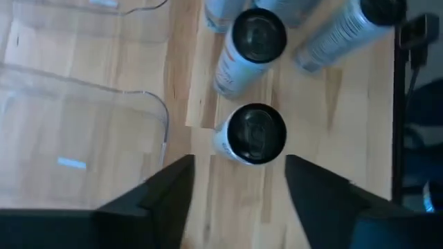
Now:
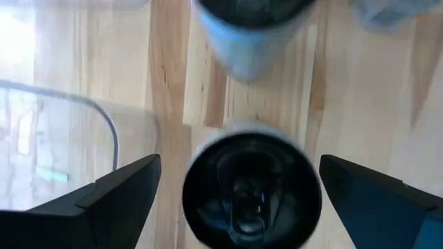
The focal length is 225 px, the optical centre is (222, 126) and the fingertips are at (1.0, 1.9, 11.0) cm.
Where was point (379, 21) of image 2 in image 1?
[307, 70]
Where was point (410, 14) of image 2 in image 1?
[321, 67]
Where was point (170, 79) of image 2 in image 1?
[178, 94]
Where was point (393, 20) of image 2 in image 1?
[314, 70]
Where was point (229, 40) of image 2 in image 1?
[245, 66]
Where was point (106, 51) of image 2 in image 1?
[131, 72]
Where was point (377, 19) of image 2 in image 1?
[306, 68]
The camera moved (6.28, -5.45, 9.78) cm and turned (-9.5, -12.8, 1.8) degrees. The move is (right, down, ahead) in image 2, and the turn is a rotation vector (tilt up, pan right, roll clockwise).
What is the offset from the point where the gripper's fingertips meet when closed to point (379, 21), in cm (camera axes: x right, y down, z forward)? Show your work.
Match in image 1: (307, 70)
Lens distortion: small
Without the rotation = (307, 70) rotated by (9.5, 12.8, -1.8) degrees = (376, 14)
Disparity in y = 14 - 21 = -7 px, too small to triangulate
Estimated depth ~ 21.0 cm
Right of the camera ~ 14.9 cm
Down from the camera ~ -9.9 cm
Offset = (right, down, depth) - fingertips = (14.9, -9.9, 21.0) - (1.0, 1.9, 11.0) = (13.9, -11.8, 10.0) cm
Between the fingers? no
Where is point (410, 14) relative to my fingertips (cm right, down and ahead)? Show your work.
Match in image 1: (321, 67)
Lens distortion: small, but the shift is too small to rely on once the turn is undone
Estimated depth ~ 18.3 cm
Right of the camera = (x - centre x) * depth / focal length = (410 - 222) * 18.3 / 225 = 15.3 cm
Down from the camera = (y - centre y) * depth / focal length = (14 - 126) * 18.3 / 225 = -9.1 cm
Offset = (right, down, depth) - fingertips = (15.3, -9.1, 18.3) - (1.0, 1.9, 11.0) = (14.3, -11.0, 7.3) cm
Between the fingers? no
